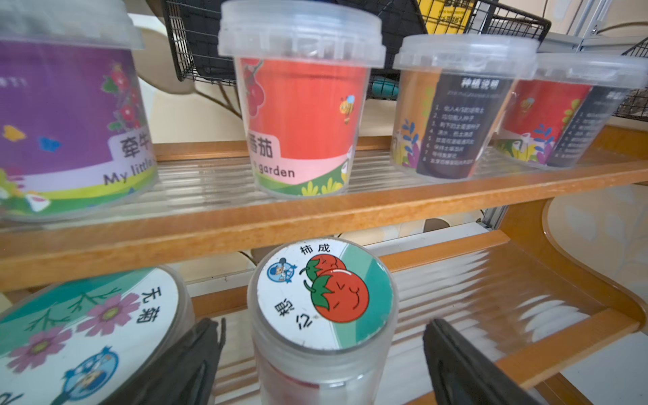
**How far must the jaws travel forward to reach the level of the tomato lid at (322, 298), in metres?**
0.022

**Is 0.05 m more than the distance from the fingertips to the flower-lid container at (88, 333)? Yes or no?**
no

